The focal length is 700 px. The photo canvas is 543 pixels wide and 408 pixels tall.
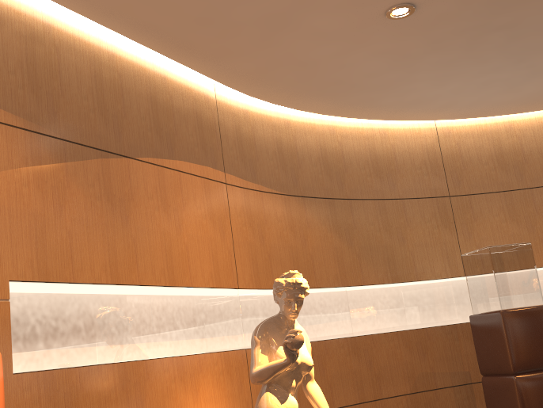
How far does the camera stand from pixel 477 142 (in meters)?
6.72

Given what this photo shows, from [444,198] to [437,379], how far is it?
163 centimetres

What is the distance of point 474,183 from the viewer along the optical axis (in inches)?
261

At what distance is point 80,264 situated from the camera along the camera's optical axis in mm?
3534

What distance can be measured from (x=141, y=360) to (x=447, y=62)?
3088mm

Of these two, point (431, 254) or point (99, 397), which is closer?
point (99, 397)

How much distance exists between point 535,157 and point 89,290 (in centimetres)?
475

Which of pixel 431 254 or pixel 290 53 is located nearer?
pixel 290 53

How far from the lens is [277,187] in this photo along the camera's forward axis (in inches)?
217

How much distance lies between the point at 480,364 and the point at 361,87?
7.93ft

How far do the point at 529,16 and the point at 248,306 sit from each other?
8.84 ft

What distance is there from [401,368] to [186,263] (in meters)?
2.46

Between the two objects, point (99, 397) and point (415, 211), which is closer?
point (99, 397)

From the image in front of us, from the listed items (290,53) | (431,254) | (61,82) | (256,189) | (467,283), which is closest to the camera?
(61,82)

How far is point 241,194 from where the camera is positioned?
201 inches

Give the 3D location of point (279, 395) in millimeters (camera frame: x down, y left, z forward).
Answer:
(1033, -40, 3815)

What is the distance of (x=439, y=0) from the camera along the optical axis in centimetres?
420

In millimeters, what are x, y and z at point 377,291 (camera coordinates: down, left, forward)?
(736, -894, 5979)

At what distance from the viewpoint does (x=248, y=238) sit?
5.06 meters

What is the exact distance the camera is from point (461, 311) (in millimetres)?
6285

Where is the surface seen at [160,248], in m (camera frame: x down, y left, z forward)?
(0.26, 0.66, 4.14)

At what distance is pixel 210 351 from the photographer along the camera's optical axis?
437 cm

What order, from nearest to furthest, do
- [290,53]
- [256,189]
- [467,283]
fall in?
1. [290,53]
2. [256,189]
3. [467,283]
